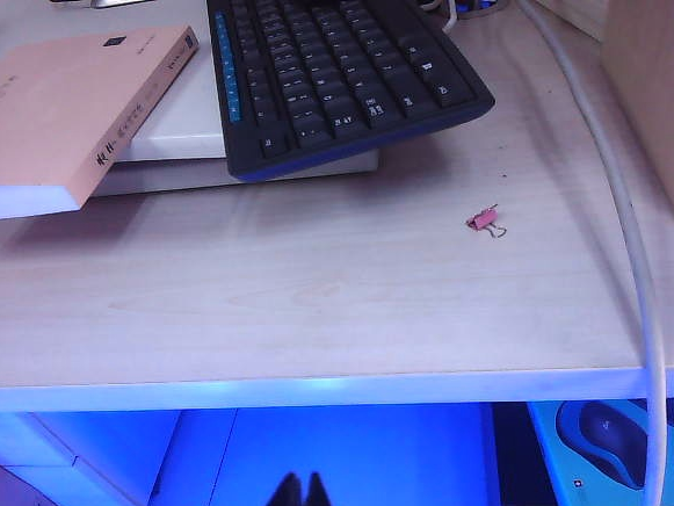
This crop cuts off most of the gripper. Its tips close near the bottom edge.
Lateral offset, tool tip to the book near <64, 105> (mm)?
left 190
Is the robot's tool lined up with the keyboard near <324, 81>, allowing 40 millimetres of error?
yes
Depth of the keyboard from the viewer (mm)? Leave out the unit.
309
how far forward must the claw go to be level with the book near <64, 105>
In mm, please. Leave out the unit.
292
